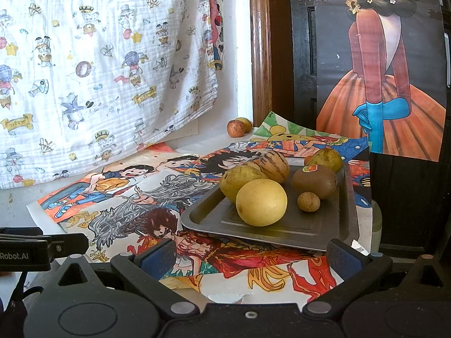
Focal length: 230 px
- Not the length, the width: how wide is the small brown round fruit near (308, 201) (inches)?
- 1.2 inches
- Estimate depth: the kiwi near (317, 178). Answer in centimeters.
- 29.9 centimeters
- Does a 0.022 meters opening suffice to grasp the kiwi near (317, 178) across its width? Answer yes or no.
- No
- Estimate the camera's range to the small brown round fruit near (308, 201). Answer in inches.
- 11.2 inches
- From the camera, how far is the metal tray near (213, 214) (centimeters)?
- 29.9 centimeters
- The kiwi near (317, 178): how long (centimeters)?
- 6.2 centimeters
